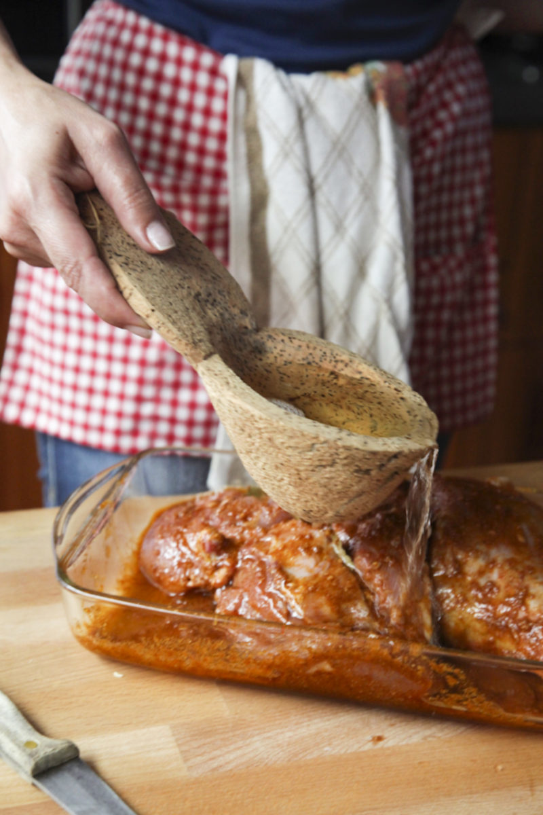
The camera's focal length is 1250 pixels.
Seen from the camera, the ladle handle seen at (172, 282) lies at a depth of 776 millimeters.
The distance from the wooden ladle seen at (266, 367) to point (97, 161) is 168 millimeters.
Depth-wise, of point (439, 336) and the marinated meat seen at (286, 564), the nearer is the marinated meat seen at (286, 564).
